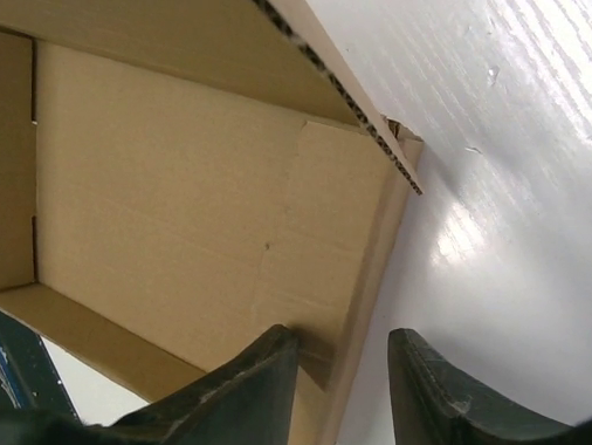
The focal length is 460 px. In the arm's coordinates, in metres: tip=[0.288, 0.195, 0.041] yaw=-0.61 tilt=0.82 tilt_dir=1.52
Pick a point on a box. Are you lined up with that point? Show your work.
Box: pixel (186, 190)
Going straight down, the gripper lands at: (341, 335)
Offset right in the image ≈ -0.084 m
Offset up in the image ≈ 0.045 m
Image right, in the arm's axes = (cos(yaw), sin(yaw)) = (cos(-0.61), sin(-0.61)) = (0.820, -0.573)
Image up, in the arm's axes = (-sin(yaw), cos(yaw)) = (0.573, 0.820)
Move = offset right × image right + offset up × image up = -0.084 × (0.820, -0.573) + 0.045 × (0.573, 0.820) = (-0.043, 0.085) m
New position = tip + move = (0.288, 0.195) + (-0.043, 0.085) = (0.245, 0.280) m
Distance to move = √((-0.043)² + 0.085²) = 0.095 m
Lined up (within 0.02 m)? 0.095 ≥ 0.02, so no
